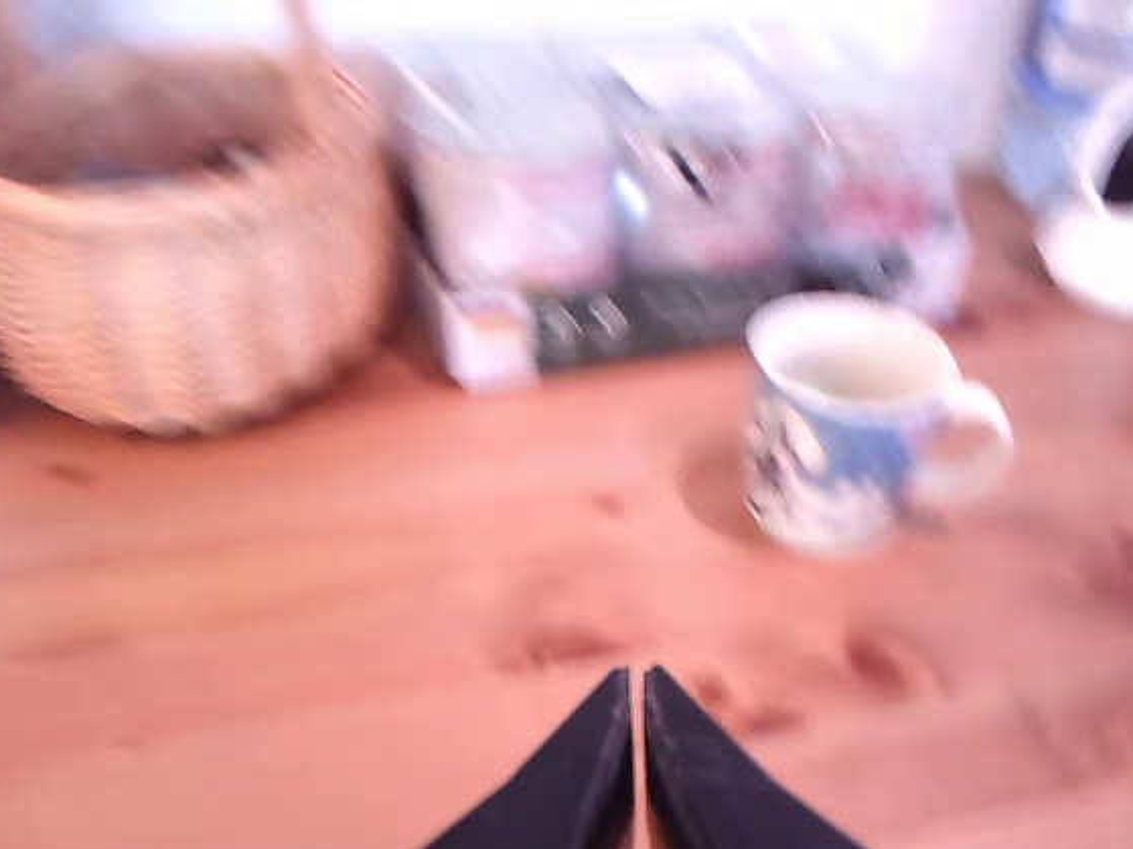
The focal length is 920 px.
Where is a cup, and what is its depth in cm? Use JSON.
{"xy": [860, 390], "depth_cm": 42.5}
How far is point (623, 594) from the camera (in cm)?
38.5
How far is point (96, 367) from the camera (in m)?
0.410
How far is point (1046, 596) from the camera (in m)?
0.392
